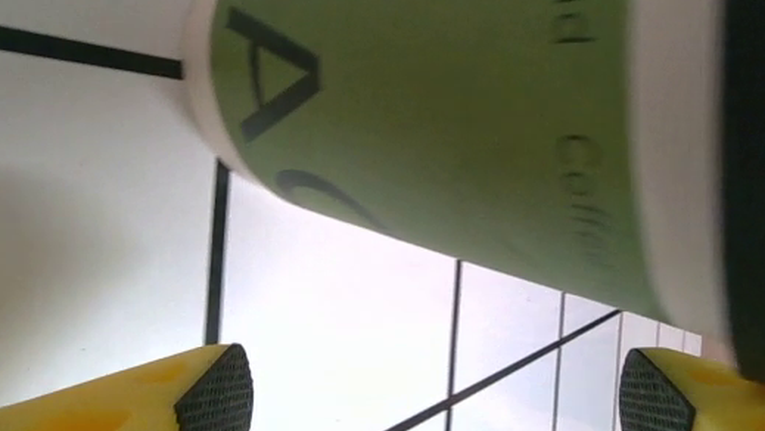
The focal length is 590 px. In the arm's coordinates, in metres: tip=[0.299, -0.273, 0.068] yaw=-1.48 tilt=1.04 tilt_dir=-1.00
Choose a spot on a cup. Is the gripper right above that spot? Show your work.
Cup: pixel (445, 25)
Where the gripper would land: (211, 310)
Error right in the picture: about -0.016 m (measured in the arm's xy plane; from this camera angle, the point appears right of the landing spot)
Error up in the picture: about 0.051 m
Picture right, in the arm's axes = (cos(yaw), sin(yaw)) = (cos(-1.48), sin(-1.48)) = (0.091, -0.996)
Picture up, in the arm's axes = (-sin(yaw), cos(yaw)) = (0.996, 0.091)
Move = error right * picture right + error up * picture up = -0.016 * (0.091, -0.996) + 0.051 * (0.996, 0.091) = (0.049, 0.021) m
Target = tip + move = (0.299, -0.273) + (0.049, 0.021) = (0.348, -0.252) m
Length of the move = sqrt(0.049^2 + 0.021^2) = 0.053 m
Lined up (within 0.02 m)? 0.053 >= 0.02, so no
